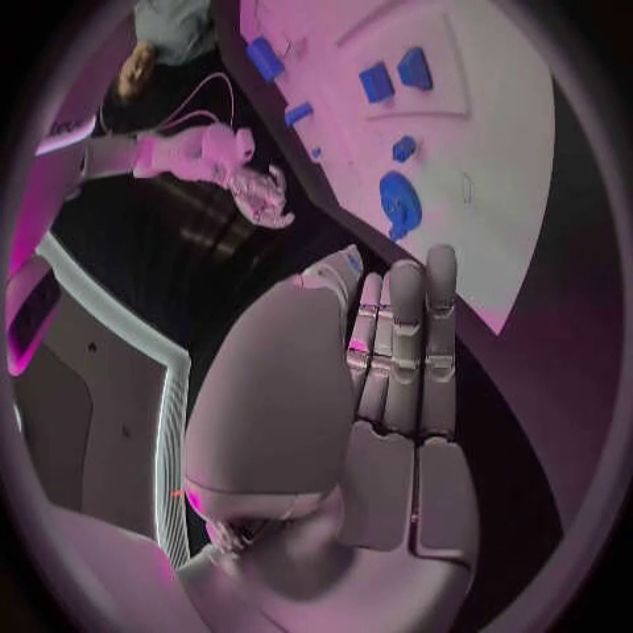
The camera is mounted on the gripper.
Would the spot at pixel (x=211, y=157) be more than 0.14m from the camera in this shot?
yes

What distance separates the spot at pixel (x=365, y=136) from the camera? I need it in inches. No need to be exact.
6

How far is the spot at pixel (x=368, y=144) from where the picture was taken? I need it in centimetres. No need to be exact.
17

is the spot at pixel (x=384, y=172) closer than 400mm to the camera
yes

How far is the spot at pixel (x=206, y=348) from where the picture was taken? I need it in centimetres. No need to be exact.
124

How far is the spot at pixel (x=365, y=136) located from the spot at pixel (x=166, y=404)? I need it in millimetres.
1710

